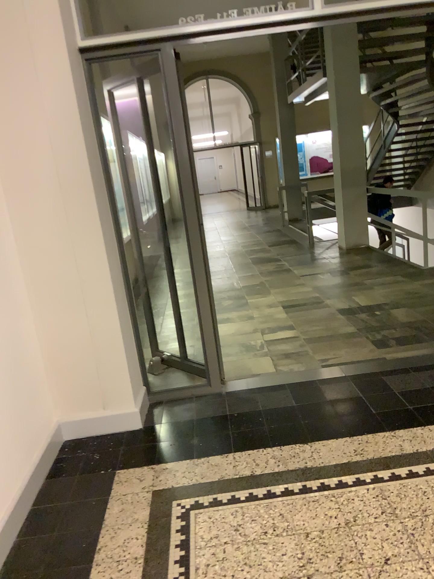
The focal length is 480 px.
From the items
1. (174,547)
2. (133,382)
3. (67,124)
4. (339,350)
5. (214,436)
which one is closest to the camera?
(174,547)

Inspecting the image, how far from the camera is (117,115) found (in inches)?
133

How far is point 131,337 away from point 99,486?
829 mm

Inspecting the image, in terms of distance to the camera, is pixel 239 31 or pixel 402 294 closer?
pixel 239 31

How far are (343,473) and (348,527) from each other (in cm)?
34

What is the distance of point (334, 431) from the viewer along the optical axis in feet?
8.25

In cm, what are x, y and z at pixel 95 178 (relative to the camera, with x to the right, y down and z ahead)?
(-64, -56, 255)

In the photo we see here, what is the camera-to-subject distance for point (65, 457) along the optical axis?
262cm

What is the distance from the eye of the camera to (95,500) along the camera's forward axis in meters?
2.23

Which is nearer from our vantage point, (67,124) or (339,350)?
(67,124)

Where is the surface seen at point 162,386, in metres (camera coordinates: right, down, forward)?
(-0.37, 0.72, 3.32)

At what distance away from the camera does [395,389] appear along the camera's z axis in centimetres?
287

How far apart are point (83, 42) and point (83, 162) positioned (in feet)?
2.13

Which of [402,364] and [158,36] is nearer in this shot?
[158,36]

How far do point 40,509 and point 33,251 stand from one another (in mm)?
1282

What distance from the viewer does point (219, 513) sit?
2.04m

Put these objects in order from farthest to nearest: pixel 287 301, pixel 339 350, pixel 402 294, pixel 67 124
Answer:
1. pixel 287 301
2. pixel 402 294
3. pixel 339 350
4. pixel 67 124

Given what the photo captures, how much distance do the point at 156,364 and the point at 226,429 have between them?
44.1 inches

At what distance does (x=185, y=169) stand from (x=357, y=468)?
1.85 meters

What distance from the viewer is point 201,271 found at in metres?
3.04

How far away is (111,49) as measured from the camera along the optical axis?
264cm

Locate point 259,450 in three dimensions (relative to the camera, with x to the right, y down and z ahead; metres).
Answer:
(0.22, 0.85, 2.45)

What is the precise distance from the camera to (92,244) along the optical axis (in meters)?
2.59
